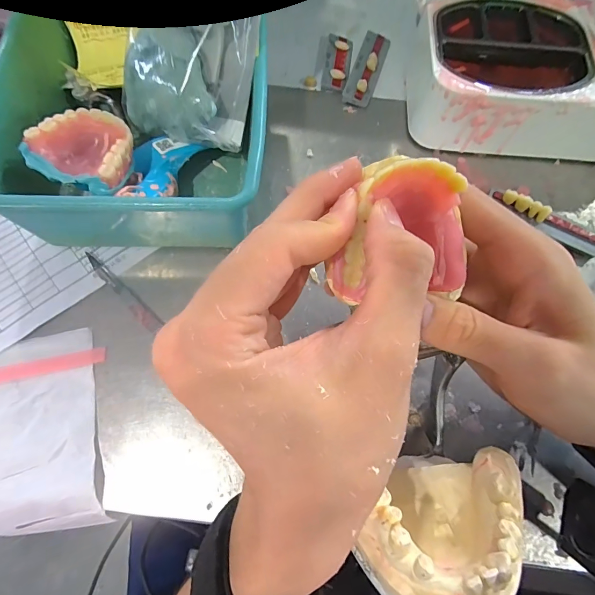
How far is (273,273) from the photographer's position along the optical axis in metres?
0.105

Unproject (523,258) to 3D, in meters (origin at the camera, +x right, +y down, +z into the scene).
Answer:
(0.092, -0.016, 0.146)

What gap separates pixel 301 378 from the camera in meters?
0.104

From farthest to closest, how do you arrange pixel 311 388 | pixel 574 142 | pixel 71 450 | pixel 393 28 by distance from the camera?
pixel 393 28, pixel 574 142, pixel 71 450, pixel 311 388

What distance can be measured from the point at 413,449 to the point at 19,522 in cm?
23.3

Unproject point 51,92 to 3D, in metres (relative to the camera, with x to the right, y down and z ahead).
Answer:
(-0.174, -0.145, 0.256)

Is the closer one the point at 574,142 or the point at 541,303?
the point at 541,303

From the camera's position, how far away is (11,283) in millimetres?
238

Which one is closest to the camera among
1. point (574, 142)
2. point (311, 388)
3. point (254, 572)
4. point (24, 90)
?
point (311, 388)

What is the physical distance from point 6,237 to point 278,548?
0.270 metres

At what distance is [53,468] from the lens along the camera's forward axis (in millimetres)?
205

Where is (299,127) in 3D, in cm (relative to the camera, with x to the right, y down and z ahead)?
(0.2, -13.9, 29.5)

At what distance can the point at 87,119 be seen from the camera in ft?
0.735

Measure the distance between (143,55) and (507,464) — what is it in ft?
0.948

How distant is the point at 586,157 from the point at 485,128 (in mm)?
93

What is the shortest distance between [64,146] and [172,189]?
66mm

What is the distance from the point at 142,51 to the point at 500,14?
271 mm

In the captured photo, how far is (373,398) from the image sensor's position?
105mm

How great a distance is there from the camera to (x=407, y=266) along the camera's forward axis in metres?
0.108

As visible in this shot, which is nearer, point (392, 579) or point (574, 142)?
point (392, 579)

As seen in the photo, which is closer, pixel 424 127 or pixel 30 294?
pixel 30 294

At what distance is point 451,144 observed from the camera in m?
0.280

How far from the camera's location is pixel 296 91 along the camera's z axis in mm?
309
